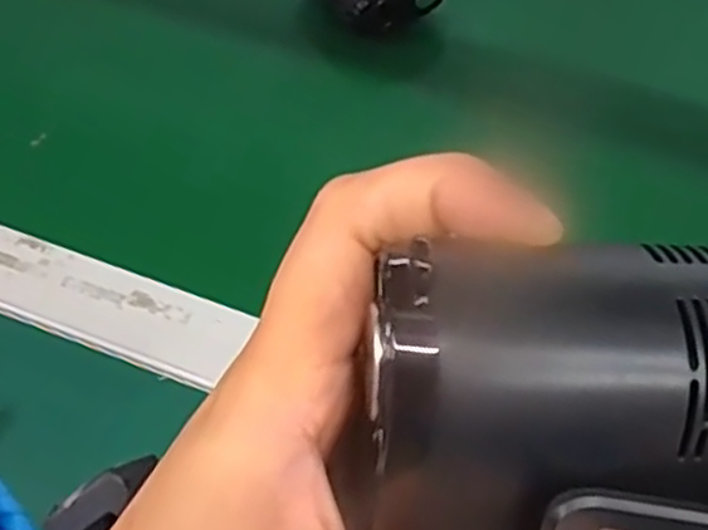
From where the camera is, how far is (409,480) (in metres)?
0.136

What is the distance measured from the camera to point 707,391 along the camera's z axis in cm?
11.7

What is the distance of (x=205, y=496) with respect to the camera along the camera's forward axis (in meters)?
0.141

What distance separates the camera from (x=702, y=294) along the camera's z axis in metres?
0.122

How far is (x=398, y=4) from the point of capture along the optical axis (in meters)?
0.499

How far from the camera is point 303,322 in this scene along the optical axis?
0.458 ft

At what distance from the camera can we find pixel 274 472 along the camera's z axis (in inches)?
5.44

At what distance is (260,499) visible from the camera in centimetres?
13.8

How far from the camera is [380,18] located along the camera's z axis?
1.637 ft

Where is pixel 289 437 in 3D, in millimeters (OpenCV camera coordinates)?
(-10, 27, 138)

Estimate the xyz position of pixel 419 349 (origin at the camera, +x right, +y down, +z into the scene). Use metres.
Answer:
(0.009, 0.011, 0.116)
